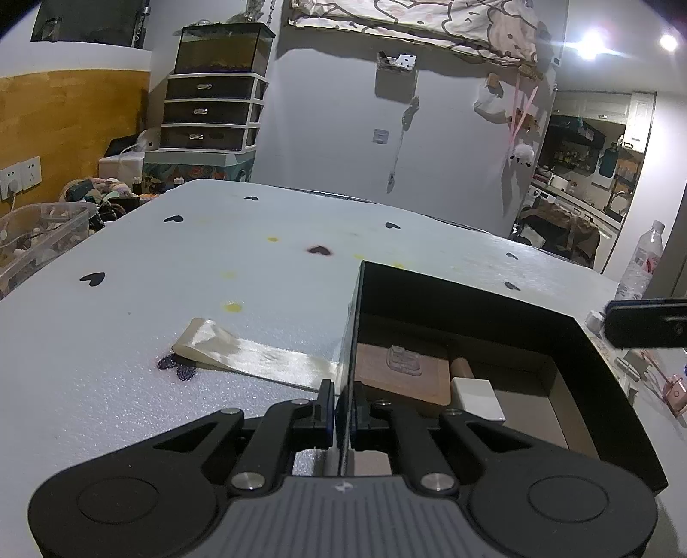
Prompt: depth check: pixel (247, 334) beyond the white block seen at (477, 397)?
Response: yes

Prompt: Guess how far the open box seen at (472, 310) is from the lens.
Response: 23.2 cm

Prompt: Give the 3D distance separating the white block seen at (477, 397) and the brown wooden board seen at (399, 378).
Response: 5.5 cm

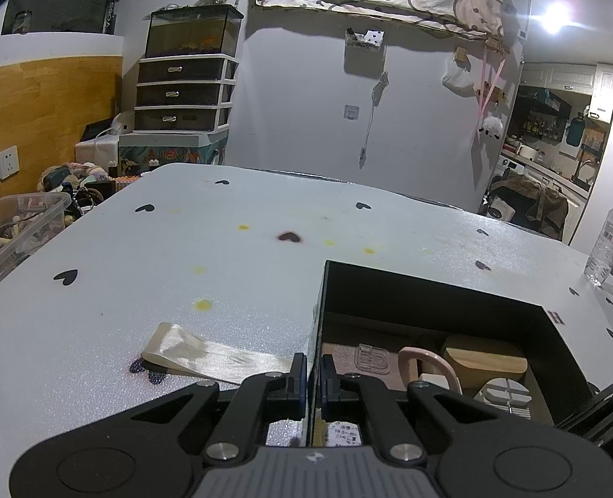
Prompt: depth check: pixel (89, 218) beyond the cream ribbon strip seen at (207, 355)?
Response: yes

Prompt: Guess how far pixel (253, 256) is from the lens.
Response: 33.0 cm

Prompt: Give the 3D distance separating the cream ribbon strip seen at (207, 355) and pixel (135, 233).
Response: 21.6 cm

